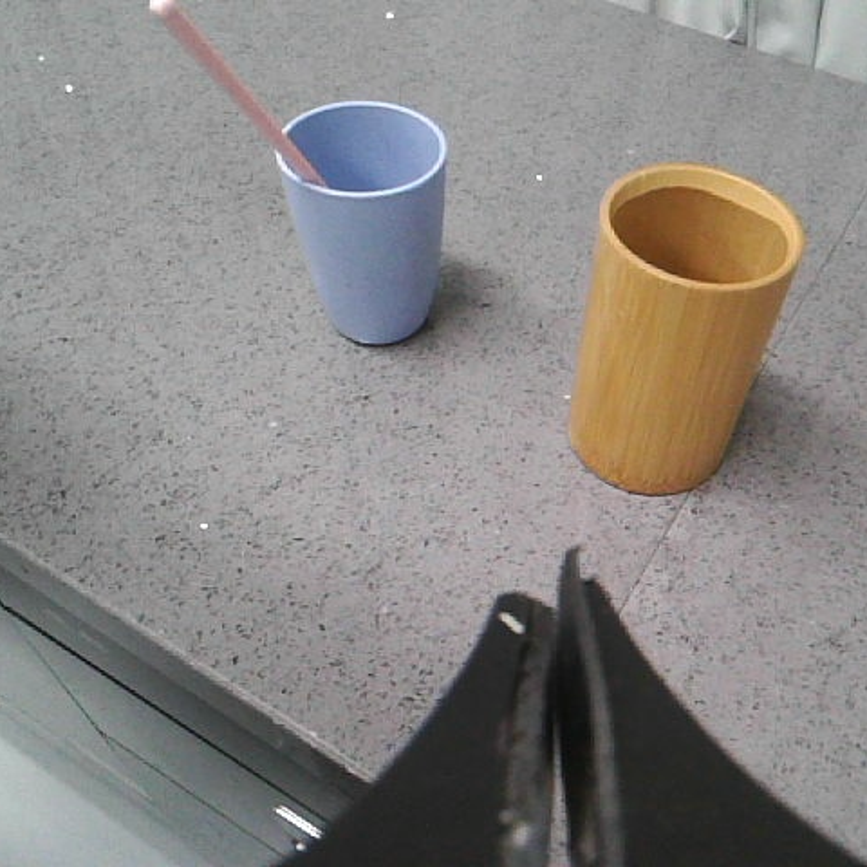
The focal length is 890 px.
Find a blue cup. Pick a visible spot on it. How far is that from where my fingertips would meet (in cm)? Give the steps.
Where the fingertips would meet: pixel (559, 656), depth ~ 11.7 cm
Blue cup: pixel (367, 226), depth ~ 40.3 cm
Forward = object depth - fingertip depth = 40.3 - 11.7 = 28.6 cm
Right of the fingertips ~ -7.9 cm
Down from the fingertips ~ -11.6 cm
Distance = sqrt(forward**2 + right**2 + down**2) = sqrt(28.6**2 + (-7.9)**2 + (-11.6)**2) = 31.9 cm
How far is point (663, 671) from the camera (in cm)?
36.7
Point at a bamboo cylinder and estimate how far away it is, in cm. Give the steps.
Pixel: (699, 248)
Edges: (607, 480), (722, 172)
Span in pixels = sqrt((722 - 607)**2 + (480 - 172)**2) = 329 px
Physical span ~ 14.7 cm
Distance from the camera = focal length * physical span / span in pixels = 890 * 14.7 / 329 = 39.8 cm
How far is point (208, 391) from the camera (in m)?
0.449
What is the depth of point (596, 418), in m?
0.404
